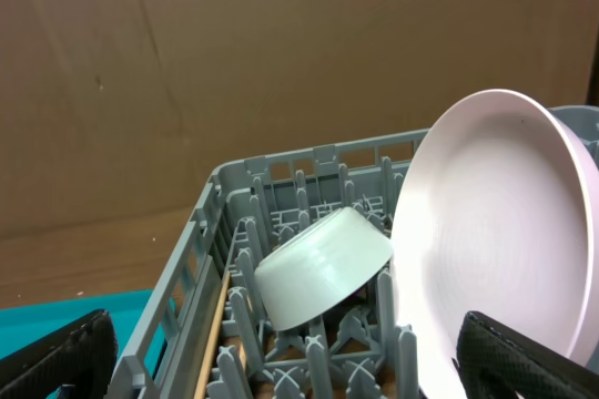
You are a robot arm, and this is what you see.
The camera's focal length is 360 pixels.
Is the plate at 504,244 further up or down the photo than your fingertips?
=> Up
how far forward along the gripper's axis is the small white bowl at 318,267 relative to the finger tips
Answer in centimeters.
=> 12.6
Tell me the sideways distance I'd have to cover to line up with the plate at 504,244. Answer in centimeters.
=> right by 12.8
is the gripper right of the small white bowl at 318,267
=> No
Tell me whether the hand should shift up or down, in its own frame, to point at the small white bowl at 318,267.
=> down
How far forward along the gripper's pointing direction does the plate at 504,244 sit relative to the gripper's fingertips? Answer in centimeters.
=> 10.9
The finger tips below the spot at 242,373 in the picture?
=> No
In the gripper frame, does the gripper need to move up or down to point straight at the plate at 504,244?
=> down
